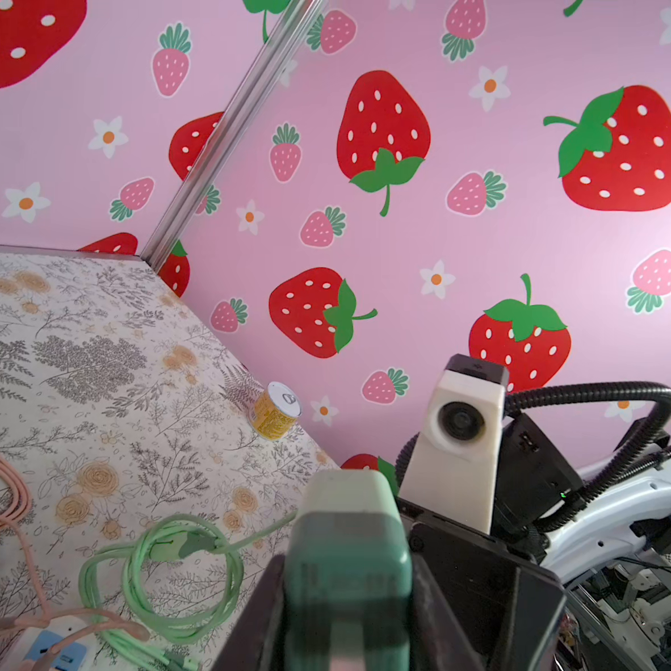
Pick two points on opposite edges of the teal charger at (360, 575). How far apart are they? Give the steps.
Physical size ~ 2.7 cm
Opposite edges: (284, 575), (411, 575)
Apparent size = 411 - 284 = 127 px
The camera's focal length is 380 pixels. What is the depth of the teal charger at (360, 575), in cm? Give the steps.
Depth = focal length * physical size / apparent size = 380 * 2.7 / 127 = 8.1 cm
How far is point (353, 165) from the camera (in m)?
0.706
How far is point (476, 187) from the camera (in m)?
0.661
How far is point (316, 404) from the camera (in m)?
0.816
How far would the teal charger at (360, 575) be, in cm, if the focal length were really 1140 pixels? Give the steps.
Depth = focal length * physical size / apparent size = 1140 * 2.7 / 127 = 24.2 cm
